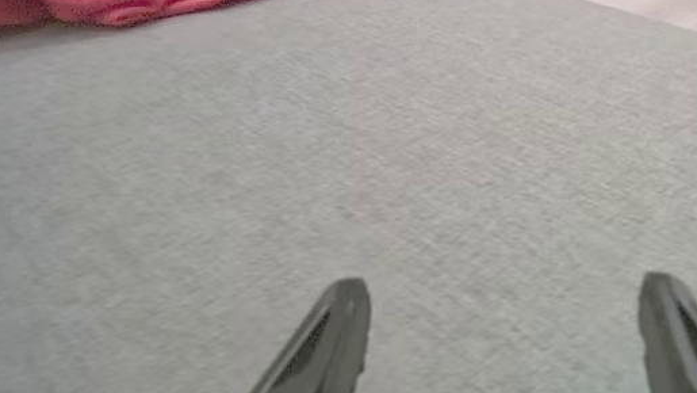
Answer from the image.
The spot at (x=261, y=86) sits 10.8 in from the camera.
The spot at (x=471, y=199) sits 7.5 in from the camera.
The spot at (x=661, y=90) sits 9.4 in from the camera.
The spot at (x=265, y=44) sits 12.3 in from the camera.
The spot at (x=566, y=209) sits 7.1 in from the camera.
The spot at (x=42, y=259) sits 8.2 in from the camera.
